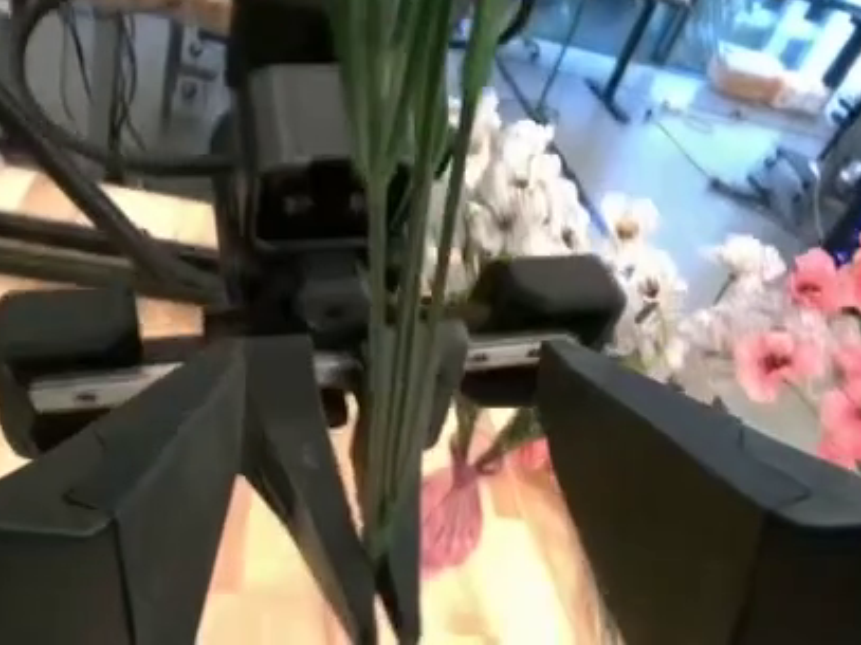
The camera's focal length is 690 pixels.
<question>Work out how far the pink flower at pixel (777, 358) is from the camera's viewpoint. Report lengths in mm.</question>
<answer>290 mm</answer>
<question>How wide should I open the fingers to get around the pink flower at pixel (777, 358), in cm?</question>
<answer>3.1 cm</answer>
